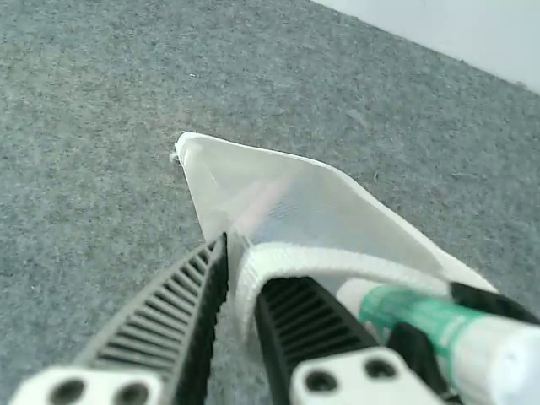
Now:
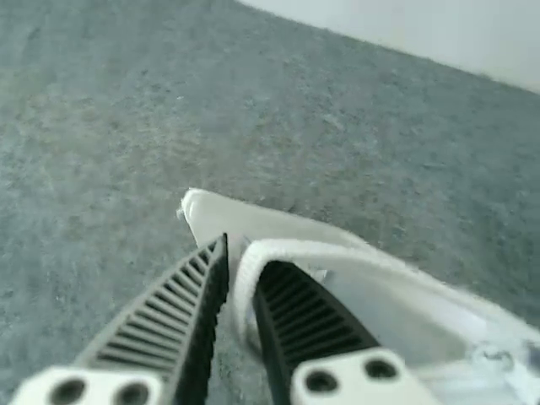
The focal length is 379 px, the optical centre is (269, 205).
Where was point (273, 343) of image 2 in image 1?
on the gripper
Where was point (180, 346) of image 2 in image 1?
on the gripper
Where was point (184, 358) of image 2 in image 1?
on the gripper
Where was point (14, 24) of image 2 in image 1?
out of view
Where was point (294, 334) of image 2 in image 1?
on the gripper
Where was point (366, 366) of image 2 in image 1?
on the gripper
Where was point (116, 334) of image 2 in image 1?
on the gripper
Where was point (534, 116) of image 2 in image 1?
out of view
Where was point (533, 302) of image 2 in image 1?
out of view
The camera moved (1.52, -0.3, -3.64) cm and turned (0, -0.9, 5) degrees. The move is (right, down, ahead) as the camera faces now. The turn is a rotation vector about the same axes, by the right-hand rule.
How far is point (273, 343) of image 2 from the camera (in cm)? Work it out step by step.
Match in image 1: it moves with the camera, so can't triangulate
Depth ≈ 9.0 cm
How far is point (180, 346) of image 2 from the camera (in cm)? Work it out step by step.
Match in image 1: it moves with the camera, so can't triangulate
Depth ≈ 8.6 cm
